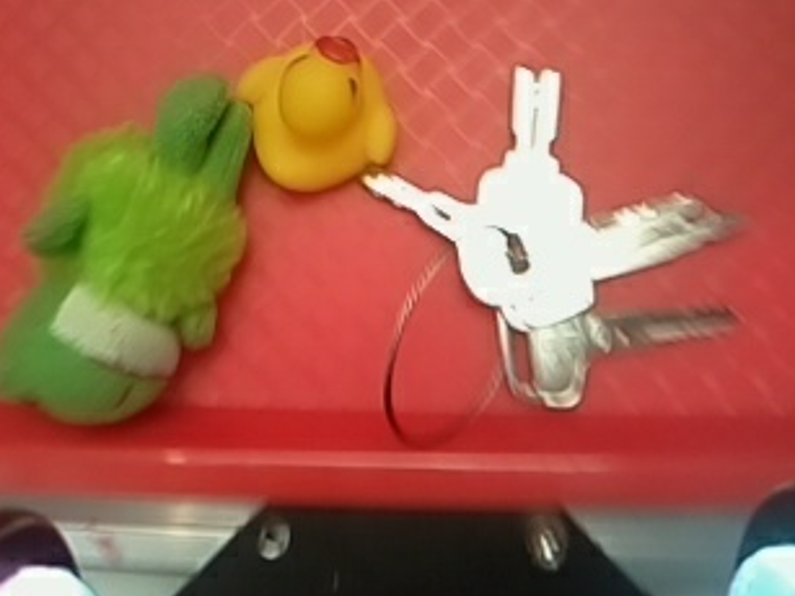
Edge to edge, how wide is the yellow duck located at (324, 123)? [cm] Digits only.
3.1
Depth reading at the yellow duck located at (324, 123)? [cm] Digits only.
17.8
